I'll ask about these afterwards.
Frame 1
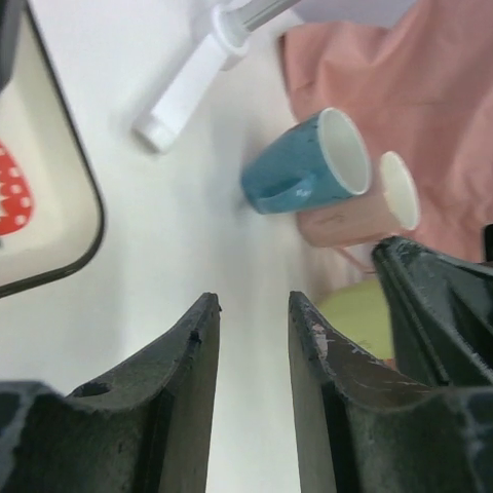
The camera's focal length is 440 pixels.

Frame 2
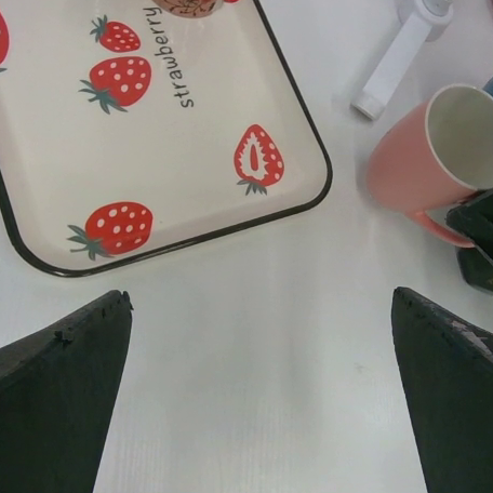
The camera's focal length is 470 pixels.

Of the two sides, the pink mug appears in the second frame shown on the right.
